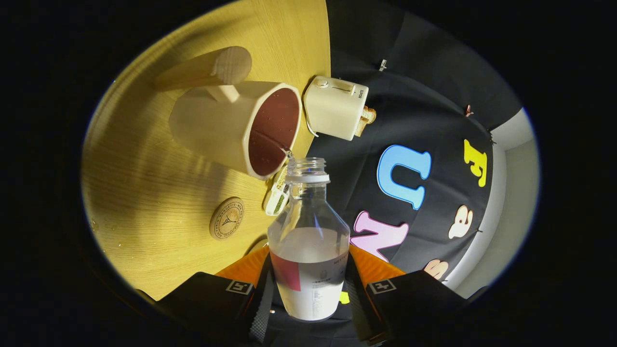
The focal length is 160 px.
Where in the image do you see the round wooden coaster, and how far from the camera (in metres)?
(226, 217), 0.211 metres

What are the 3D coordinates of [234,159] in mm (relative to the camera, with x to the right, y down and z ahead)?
(-43, -12, 79)

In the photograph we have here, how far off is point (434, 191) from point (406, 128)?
41.9 centimetres

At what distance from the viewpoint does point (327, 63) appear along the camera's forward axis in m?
0.436

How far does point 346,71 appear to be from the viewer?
0.785m

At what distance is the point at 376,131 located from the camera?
727 mm

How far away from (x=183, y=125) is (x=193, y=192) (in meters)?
0.098

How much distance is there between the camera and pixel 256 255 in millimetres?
112

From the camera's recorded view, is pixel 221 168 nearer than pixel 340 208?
Yes

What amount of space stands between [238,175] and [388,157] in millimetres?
691

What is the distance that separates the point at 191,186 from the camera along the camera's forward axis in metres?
0.138

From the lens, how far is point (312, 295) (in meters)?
0.089

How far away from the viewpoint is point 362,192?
0.692 m

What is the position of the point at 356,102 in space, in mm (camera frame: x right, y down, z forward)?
(108, -216, 333)

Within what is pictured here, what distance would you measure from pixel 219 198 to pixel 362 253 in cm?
19.4

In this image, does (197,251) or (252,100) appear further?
(197,251)

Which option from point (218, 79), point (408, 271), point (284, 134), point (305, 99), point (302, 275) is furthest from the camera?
point (408, 271)

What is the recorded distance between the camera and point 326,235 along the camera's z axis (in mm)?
93

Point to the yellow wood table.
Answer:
(144, 183)
